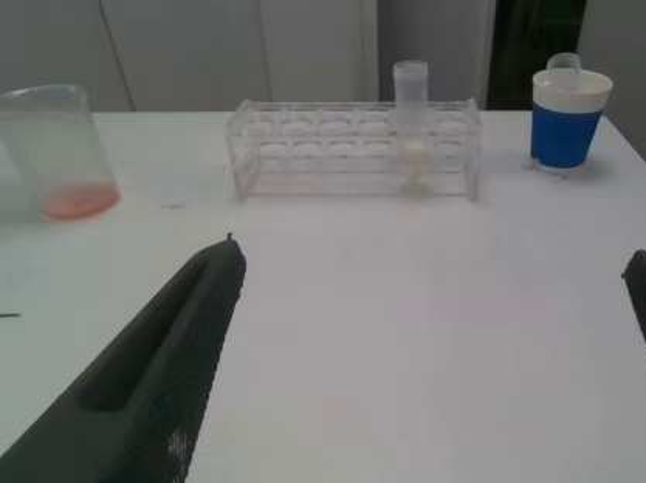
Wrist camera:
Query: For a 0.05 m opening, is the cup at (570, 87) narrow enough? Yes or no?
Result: no
